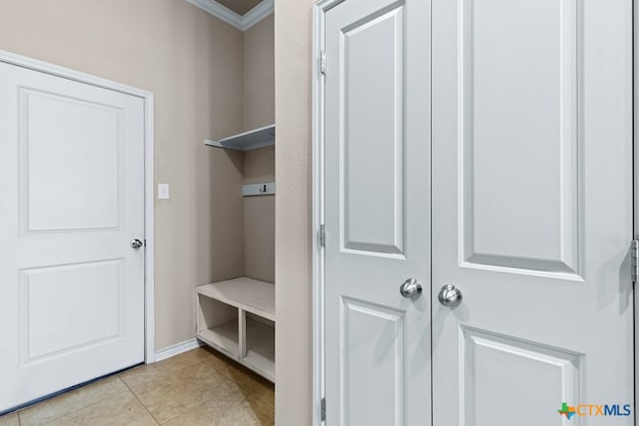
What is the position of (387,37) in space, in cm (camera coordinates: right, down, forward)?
(23, -59, 105)

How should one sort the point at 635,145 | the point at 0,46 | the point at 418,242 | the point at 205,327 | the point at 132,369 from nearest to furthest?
the point at 635,145 → the point at 418,242 → the point at 0,46 → the point at 132,369 → the point at 205,327

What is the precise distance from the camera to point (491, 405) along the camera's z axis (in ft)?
2.82

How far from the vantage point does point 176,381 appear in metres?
2.06

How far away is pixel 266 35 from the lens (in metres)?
2.74

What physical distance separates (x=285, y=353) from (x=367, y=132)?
3.39 feet

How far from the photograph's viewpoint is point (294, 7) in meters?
1.35

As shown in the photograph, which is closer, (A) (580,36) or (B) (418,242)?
(A) (580,36)

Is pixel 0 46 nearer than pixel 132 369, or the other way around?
pixel 0 46

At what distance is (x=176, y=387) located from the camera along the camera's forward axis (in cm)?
198

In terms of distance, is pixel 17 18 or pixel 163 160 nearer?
pixel 17 18

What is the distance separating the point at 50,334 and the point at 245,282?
1.32 metres

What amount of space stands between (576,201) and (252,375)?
7.05ft

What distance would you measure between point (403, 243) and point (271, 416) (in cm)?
136

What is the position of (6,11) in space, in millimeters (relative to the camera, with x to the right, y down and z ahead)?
(-1744, -1120, 1723)

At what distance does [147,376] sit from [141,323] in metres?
0.37

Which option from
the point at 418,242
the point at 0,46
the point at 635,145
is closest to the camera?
the point at 635,145

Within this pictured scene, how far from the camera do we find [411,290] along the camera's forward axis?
969 millimetres

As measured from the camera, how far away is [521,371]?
0.82 meters

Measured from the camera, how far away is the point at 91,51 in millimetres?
2029

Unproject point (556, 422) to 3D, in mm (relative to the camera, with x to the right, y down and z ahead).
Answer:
(595, 525, 775)

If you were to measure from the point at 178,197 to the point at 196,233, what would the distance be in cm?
33

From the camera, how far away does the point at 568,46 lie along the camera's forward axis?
743 mm
